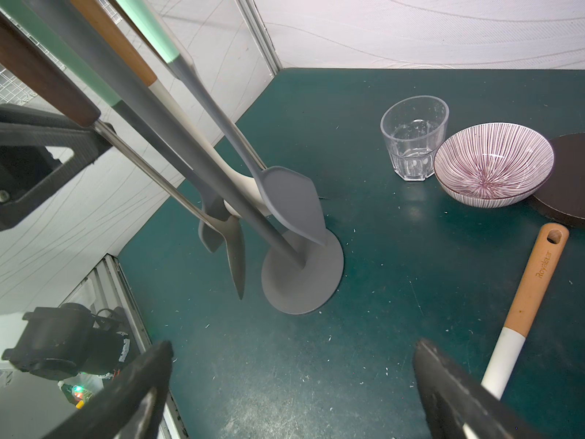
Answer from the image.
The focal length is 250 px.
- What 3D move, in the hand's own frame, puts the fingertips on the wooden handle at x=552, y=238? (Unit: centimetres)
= right by 29.0; down by 5.7; forward by 17.3
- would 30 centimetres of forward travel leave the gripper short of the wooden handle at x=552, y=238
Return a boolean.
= false
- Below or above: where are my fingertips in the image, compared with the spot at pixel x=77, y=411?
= above
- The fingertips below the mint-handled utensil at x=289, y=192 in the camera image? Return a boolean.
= true
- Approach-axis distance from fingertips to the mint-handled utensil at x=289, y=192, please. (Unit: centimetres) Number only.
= 21.6
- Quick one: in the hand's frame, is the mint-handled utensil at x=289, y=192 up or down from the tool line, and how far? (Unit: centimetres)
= down by 2.4
